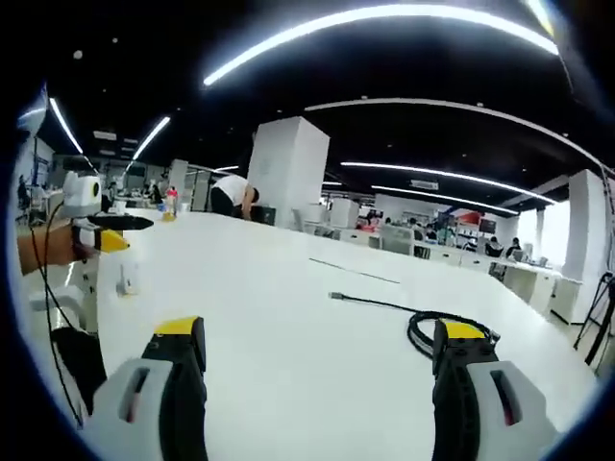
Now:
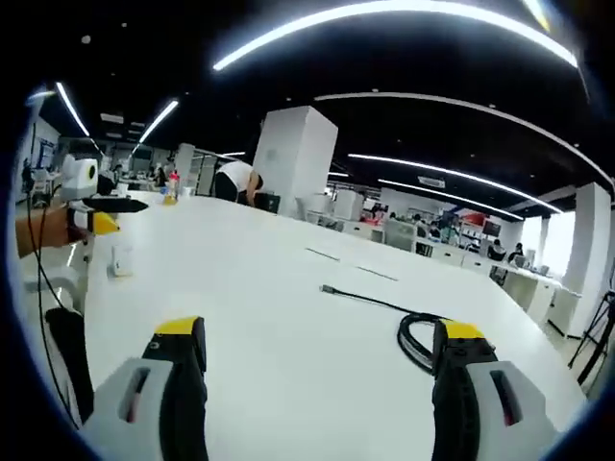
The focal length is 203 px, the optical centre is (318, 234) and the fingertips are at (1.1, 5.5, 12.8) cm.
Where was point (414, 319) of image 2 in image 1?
[420, 317]
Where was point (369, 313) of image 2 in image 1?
[375, 315]
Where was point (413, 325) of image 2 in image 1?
[421, 322]
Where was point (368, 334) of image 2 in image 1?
[374, 335]
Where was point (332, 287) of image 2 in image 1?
[340, 294]
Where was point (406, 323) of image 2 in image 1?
[415, 321]
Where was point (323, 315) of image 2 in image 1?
[326, 320]
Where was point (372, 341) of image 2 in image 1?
[378, 341]
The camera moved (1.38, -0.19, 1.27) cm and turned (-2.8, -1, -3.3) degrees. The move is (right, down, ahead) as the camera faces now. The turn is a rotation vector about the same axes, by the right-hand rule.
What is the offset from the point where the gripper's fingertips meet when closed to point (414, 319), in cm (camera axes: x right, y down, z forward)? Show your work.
Same point in image 1: (420, 317)
Lens distortion: too large to triangulate
Estimated depth ≈ 27.4 cm
Right of the camera ≈ 15.1 cm
Down from the camera ≈ 13.4 cm
Offset = (right, down, depth) - fingertips = (15.1, 13.4, 27.4) - (1.1, 5.5, 12.8) = (14.0, 7.9, 14.6) cm
Would closing now pinch that exact spot? no
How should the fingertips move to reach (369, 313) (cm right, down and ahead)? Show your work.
Same point in image 1: (375, 315)
Lens distortion: small
Without the rotation = (375, 315) rotated by (2.8, 1, 3.3) degrees = (373, 307)
Shift in y = 307 - 313 = -6 px, too small to triangulate
Estimated depth ≈ 29.4 cm
Right of the camera ≈ 7.9 cm
Down from the camera ≈ 12.4 cm
Offset = (right, down, depth) - fingertips = (7.9, 12.4, 29.4) - (1.1, 5.5, 12.8) = (6.8, 6.9, 16.6) cm
Would closing now pinch that exact spot? no
